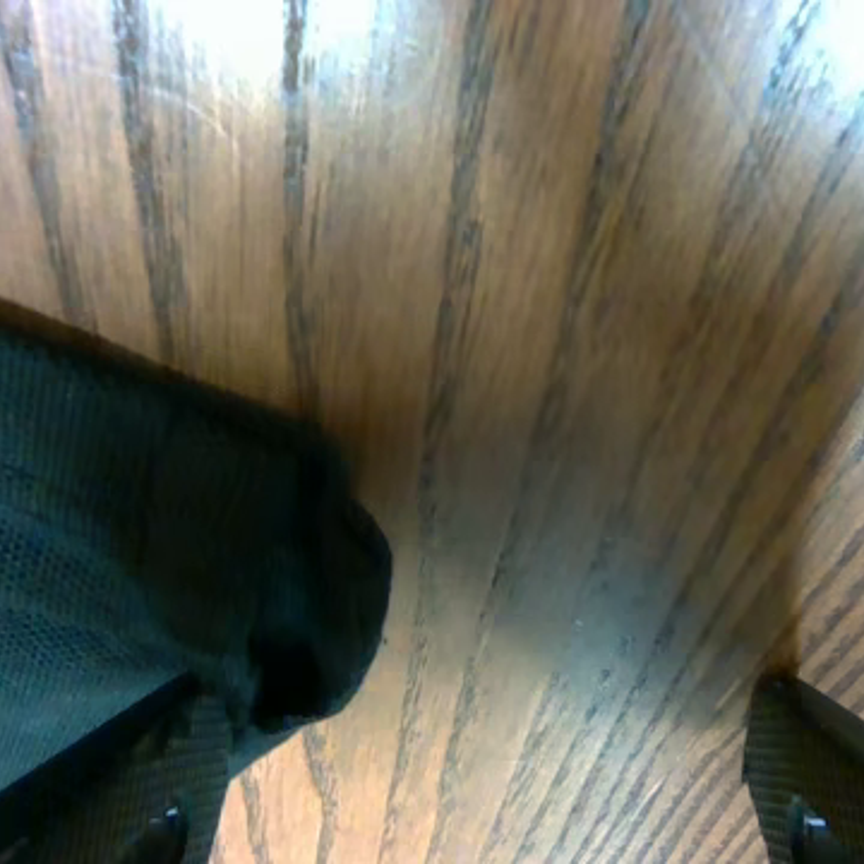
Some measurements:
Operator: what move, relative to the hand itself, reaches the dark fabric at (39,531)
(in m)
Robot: Left by 0.044 meters, then up by 0.030 meters, then back by 0.006 meters.
